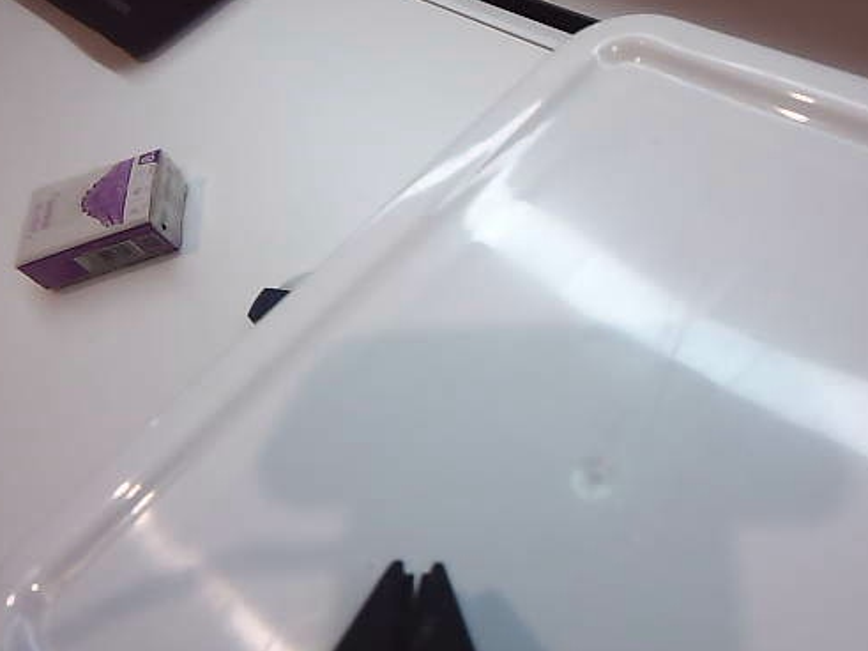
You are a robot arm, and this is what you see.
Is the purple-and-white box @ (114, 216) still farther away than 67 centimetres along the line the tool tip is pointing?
no
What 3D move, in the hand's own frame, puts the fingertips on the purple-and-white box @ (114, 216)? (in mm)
left: 183, down: 96, forward: 287
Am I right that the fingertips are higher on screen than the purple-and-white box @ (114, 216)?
no
